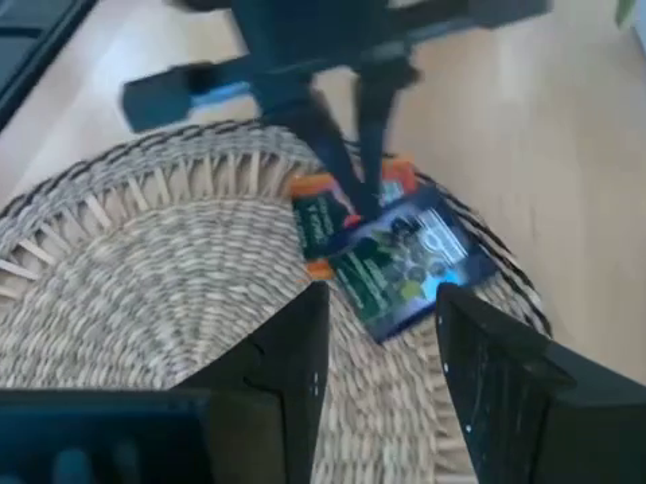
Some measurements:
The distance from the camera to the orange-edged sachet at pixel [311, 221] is 10 inches.
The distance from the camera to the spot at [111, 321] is 10 inches.
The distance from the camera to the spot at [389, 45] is 7 inches.
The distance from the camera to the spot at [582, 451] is 2 inches.
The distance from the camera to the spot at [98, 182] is 12 inches.
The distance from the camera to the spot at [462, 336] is 3 inches.
